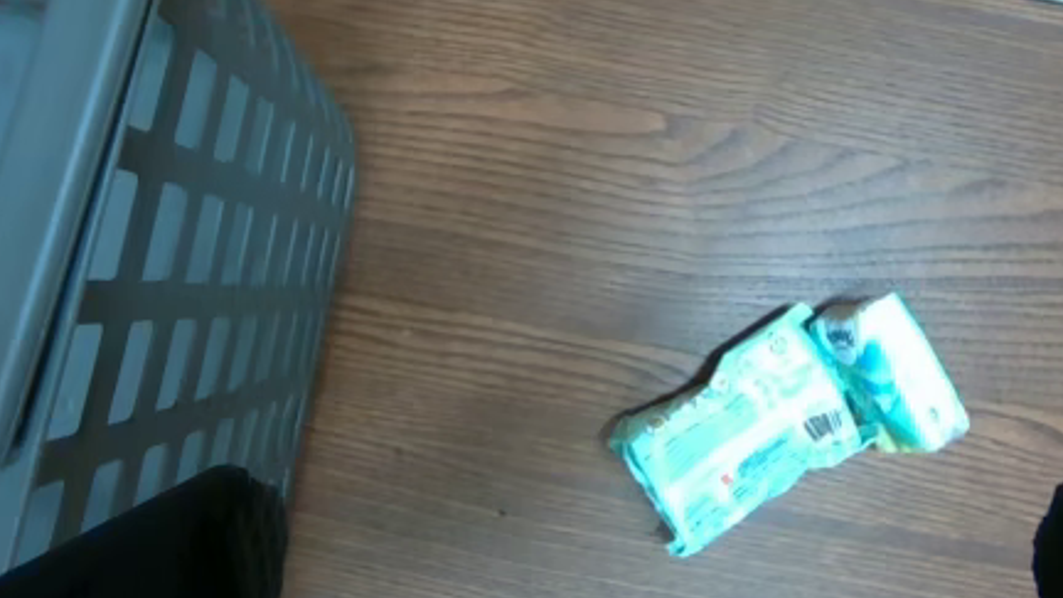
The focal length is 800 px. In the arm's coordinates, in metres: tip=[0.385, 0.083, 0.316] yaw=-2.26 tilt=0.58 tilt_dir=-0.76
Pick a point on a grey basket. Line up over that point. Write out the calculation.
Grey basket: at (111, 141)
Where the gripper would land: (620, 371)
Offset right in the picture ≈ -0.105 m
Offset up in the picture ≈ 0.058 m
Picture right, in the arm's axes = (cos(yaw), sin(yaw)) = (cos(-2.26), sin(-2.26)) = (-0.636, -0.772)
Picture up, in the arm's axes = (-sin(yaw), cos(yaw)) = (0.772, -0.636)
Move = offset right × picture right + offset up × picture up = -0.105 × (-0.636, -0.772) + 0.058 × (0.772, -0.636) = (0.112, 0.044) m
Goal = tip + move = (0.385, 0.083) + (0.112, 0.044) = (0.497, 0.127) m
Distance to move = √(0.112² + 0.044²) = 0.120 m
Lined up to begin with (within 0.02 m)? 0.120 ≥ 0.02, so no
